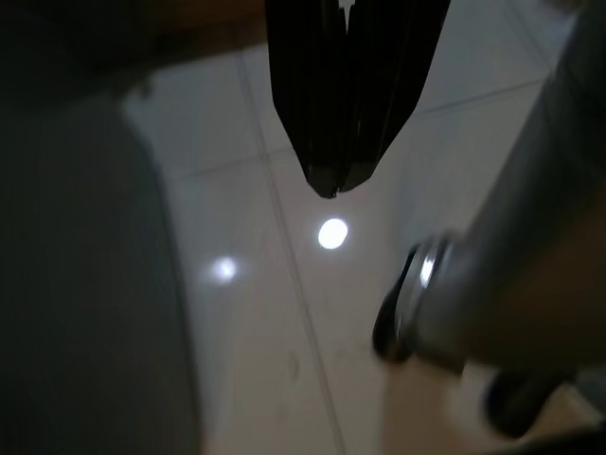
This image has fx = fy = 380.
Prompt: Work out how far pixel column 322, row 183 is from pixel column 581, row 155. Give it in cm. Digits only.
Response: 12.5

Prompt: Tell me how far it is between pixel column 293, row 298 and pixel column 429, row 263. Give it in cm. Digits only.
Response: 35.0

Prompt: Let me know whether pixel column 293, row 298 is farther from the camera than 150 centimetres. Yes or no?
Response: No

Prompt: Tell me how far into the scene pixel column 429, row 263 sits, measured from the camera. Give it in cm. Digits only.
Response: 29.9

Prompt: distance camera pixel column 581, row 155
Give it in cm. Digits only.
Response: 15.1

Prompt: In this picture, how far from the camera is pixel column 288, row 228, in cm? Digits only.
Response: 65.4

